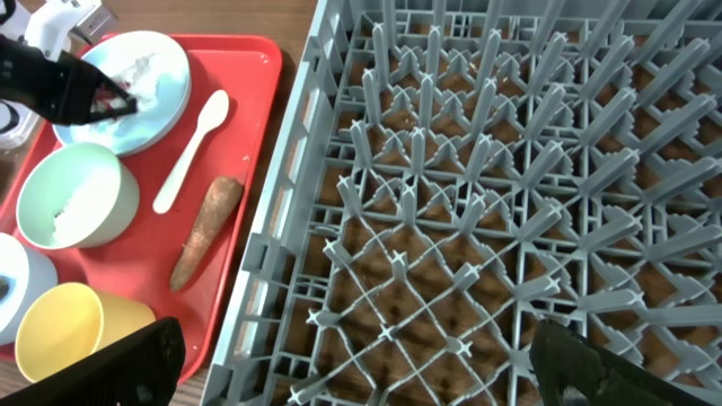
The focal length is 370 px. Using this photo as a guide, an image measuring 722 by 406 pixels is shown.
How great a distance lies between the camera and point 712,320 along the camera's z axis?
23.7 centimetres

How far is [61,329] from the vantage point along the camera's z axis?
0.321 metres

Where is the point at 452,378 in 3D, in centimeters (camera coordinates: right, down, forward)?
(8.2, 15.2, 31.3)

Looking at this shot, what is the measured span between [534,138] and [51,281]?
1.692 feet

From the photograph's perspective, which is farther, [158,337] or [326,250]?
[326,250]

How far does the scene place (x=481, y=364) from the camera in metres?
0.314

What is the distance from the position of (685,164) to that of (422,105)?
0.775 ft

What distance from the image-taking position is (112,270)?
1.283 ft

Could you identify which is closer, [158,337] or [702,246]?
[158,337]

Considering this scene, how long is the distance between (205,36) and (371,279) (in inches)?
14.62

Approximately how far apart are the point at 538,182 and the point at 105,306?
388 millimetres

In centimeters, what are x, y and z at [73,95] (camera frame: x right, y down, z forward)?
(-28.1, -10.6, 36.0)

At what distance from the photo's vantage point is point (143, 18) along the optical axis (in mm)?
522

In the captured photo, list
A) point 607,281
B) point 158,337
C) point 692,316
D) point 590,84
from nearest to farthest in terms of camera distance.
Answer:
1. point 158,337
2. point 692,316
3. point 607,281
4. point 590,84

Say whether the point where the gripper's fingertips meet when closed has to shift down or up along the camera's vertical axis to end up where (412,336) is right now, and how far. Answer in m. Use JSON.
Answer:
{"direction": "down", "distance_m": 0.087}

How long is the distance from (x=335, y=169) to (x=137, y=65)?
311 mm

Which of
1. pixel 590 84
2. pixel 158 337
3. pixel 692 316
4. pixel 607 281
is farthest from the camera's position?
pixel 590 84

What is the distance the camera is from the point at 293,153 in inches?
14.05

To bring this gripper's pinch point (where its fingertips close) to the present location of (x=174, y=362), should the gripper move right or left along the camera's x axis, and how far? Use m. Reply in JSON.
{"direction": "left", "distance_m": 0.046}

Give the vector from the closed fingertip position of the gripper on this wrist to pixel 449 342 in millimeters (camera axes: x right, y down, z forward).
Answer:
(73, 76, 195)

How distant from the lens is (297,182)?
1.093 ft

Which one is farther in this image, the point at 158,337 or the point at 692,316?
the point at 692,316

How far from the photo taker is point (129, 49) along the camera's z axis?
0.476 meters

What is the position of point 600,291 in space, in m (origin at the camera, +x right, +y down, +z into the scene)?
(0.209, 0.077, 0.311)

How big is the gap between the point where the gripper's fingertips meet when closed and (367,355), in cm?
25.4

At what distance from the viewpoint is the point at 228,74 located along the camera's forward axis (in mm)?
460
